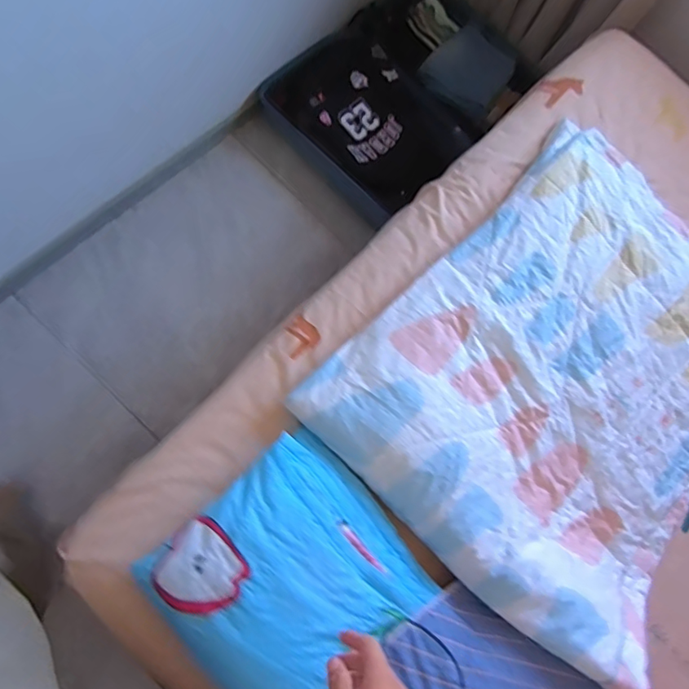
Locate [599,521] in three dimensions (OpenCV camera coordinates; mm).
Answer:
(475, 330, 969)

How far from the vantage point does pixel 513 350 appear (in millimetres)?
982

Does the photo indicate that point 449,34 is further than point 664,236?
Yes

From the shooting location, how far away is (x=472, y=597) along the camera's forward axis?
85.8cm

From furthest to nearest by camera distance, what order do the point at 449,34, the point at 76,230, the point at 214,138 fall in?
the point at 449,34, the point at 214,138, the point at 76,230

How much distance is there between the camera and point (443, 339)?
93.4 cm

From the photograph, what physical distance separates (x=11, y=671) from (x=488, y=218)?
3.438ft

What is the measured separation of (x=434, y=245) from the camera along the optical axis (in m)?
1.035

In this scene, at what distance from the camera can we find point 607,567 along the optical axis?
926 millimetres

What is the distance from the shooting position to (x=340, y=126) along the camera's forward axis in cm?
157.6

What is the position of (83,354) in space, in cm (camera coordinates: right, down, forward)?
(-70.9, 2.7, 138.1)

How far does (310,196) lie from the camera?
160.9cm

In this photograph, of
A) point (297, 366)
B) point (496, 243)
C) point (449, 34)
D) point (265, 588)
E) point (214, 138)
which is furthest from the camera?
point (449, 34)

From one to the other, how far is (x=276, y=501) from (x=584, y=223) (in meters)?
0.817

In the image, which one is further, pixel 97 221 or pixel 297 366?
pixel 97 221

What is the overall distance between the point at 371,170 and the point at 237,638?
1306mm

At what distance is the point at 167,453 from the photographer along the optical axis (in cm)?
85.8

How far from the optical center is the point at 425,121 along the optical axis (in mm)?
1617

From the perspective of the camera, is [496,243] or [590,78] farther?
[590,78]

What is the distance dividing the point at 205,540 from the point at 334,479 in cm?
22.8

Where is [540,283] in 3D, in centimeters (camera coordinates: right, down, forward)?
(37.9, -11.8, 101.6)

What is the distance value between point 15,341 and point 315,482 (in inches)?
39.39

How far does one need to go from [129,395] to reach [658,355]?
125.8 centimetres
